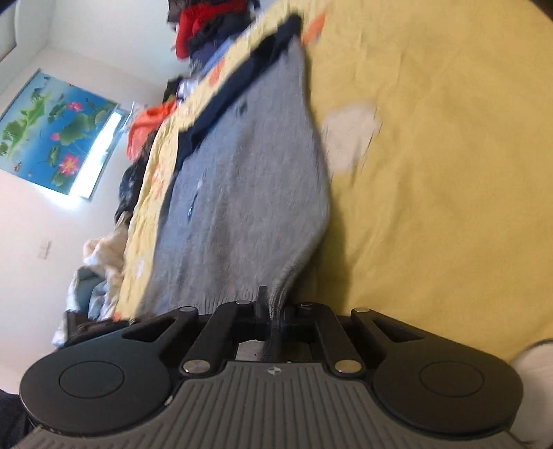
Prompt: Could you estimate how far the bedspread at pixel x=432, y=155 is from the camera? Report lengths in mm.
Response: 110 millimeters from the camera.

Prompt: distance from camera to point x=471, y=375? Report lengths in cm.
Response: The depth is 4 centimeters.

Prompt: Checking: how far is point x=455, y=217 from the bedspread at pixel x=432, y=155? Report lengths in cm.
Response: Looks like 4 centimeters.

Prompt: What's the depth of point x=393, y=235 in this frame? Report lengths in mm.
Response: I'd estimate 117 millimeters.

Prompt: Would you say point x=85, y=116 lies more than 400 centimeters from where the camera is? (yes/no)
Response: No.

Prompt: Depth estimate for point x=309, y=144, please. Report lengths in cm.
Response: Its depth is about 19 centimeters.

